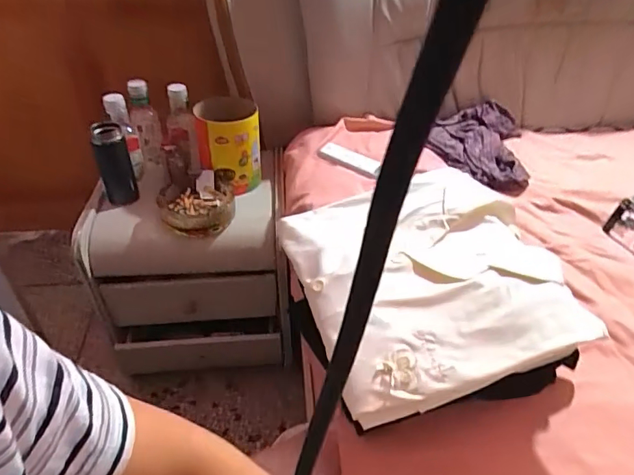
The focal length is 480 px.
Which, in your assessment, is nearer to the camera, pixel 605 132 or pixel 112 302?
pixel 112 302

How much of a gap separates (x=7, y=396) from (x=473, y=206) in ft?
1.915

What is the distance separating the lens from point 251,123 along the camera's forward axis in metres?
1.065

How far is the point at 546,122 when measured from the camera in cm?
127.7

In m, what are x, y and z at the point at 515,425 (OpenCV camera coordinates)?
(0.238, 0.225, 0.569)

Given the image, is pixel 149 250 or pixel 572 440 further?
pixel 149 250

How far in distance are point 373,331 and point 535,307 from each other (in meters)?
0.184

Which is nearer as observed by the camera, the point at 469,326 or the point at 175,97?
the point at 469,326

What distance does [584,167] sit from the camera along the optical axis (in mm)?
1138

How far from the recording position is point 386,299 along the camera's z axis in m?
0.553

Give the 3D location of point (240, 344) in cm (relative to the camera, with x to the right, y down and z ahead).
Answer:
(-18.5, 25.7, 116.0)

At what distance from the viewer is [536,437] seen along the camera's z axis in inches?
22.18

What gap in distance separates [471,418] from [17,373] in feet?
1.626

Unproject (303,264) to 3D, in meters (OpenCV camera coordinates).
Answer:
(-0.017, 0.034, 0.612)

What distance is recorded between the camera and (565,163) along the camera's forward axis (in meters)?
1.154

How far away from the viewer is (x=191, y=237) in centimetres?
101.8

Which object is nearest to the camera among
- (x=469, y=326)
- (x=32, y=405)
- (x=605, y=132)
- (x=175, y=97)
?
(x=32, y=405)

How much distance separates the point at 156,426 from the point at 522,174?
0.928 metres

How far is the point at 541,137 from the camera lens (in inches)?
51.36

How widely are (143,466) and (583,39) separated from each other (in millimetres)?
1334

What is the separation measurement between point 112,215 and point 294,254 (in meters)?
0.606

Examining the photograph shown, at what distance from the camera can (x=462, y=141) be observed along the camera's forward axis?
114.0cm

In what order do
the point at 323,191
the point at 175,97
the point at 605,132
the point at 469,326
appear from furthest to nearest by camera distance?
the point at 605,132 → the point at 175,97 → the point at 323,191 → the point at 469,326
